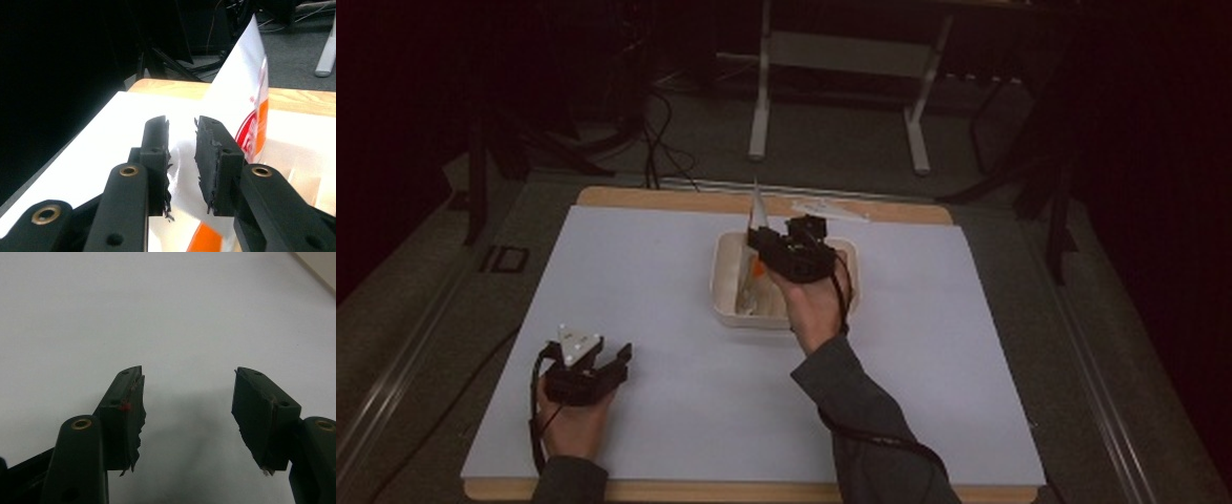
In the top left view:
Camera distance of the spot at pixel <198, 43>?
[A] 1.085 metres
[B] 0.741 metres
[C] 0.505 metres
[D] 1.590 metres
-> [D] 1.590 metres
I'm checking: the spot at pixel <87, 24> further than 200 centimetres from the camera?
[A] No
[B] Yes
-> [A] No
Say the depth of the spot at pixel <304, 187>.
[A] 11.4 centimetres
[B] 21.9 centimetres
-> [B] 21.9 centimetres
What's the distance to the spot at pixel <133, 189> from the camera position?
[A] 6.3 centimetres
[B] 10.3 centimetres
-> [A] 6.3 centimetres
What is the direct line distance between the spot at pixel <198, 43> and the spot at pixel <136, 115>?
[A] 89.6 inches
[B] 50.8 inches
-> [B] 50.8 inches
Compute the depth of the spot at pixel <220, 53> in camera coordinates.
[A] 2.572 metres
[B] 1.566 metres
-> [B] 1.566 metres
